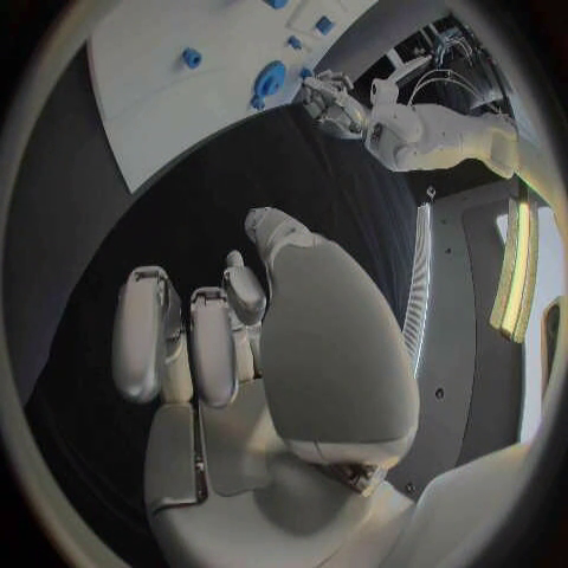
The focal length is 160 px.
camera-to-spot at pixel x=378, y=265 distance: 1.05m
the spot at pixel x=389, y=288 behind the spot at pixel x=165, y=152 (depth): 1.06m
Euclidean the spot at pixel x=378, y=265–the spot at pixel x=165, y=152: 1.27m
